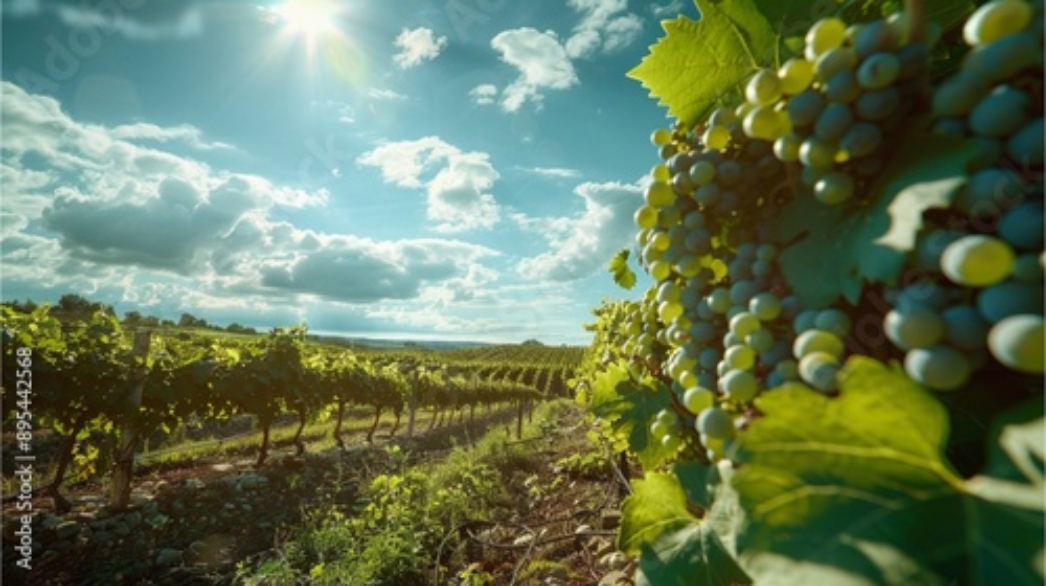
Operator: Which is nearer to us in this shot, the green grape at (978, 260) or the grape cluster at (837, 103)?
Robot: The green grape.
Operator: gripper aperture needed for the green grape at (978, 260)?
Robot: 13 mm.
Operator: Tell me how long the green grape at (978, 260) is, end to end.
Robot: 18 mm.
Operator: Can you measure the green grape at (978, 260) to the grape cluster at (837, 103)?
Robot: 71 mm.
